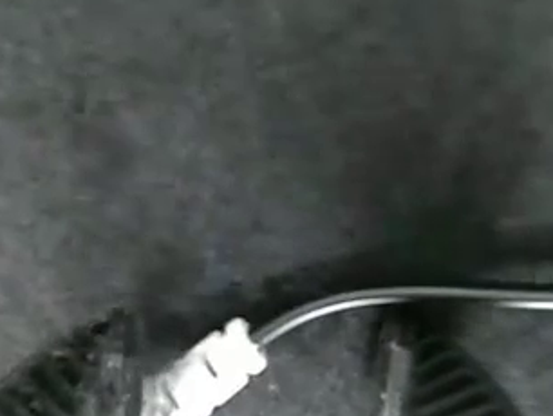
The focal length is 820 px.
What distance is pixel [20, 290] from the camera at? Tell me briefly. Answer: Roughly 4.8 inches from the viewpoint.
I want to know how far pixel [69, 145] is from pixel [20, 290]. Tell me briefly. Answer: It's about 1.0 inches.
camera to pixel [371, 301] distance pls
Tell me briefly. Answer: Its depth is about 4.6 inches.
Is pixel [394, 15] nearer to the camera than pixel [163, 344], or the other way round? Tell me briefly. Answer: Pixel [394, 15] is closer to the camera.
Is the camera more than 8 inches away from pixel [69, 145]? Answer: no
